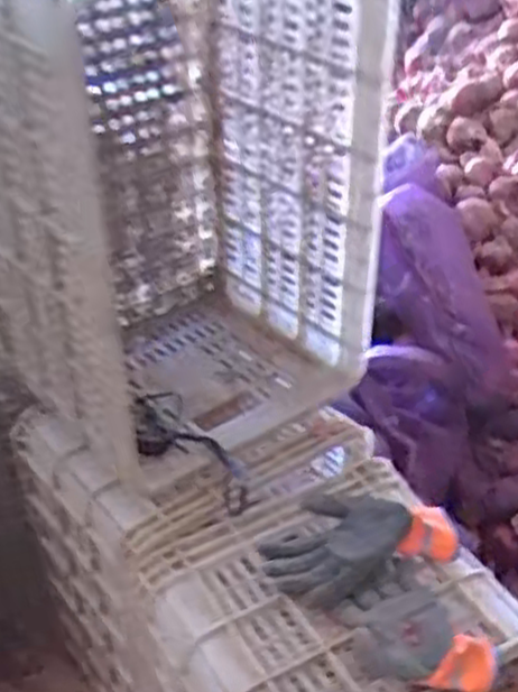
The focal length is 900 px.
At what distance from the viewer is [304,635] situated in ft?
2.87

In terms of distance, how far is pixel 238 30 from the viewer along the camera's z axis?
1.07 meters

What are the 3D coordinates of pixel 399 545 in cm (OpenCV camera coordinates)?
(15.0, 21.2, 93.5)

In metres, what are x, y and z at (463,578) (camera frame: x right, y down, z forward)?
(0.216, 0.244, 0.923)

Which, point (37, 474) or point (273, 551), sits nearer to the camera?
point (273, 551)

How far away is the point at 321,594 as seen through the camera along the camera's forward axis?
0.90 metres

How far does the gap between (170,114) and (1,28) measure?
1.077 ft

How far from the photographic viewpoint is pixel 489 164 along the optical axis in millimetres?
1949

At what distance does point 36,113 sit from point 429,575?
623 millimetres

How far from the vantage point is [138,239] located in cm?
122.3

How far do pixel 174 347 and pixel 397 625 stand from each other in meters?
0.53

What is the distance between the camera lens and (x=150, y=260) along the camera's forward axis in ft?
4.11

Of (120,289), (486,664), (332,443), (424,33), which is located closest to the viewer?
(486,664)

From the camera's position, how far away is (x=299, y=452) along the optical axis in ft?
3.57

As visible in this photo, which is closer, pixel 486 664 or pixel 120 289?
pixel 486 664

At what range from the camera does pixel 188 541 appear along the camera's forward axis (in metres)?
0.97

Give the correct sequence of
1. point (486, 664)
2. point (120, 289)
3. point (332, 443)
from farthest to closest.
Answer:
point (120, 289)
point (332, 443)
point (486, 664)

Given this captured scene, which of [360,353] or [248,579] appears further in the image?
[360,353]

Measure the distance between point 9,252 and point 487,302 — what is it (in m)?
1.01

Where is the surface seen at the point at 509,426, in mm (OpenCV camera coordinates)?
(431, 139, 1535)

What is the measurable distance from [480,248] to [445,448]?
471 millimetres

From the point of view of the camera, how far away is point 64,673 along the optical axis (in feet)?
4.80

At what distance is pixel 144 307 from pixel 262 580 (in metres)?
0.49
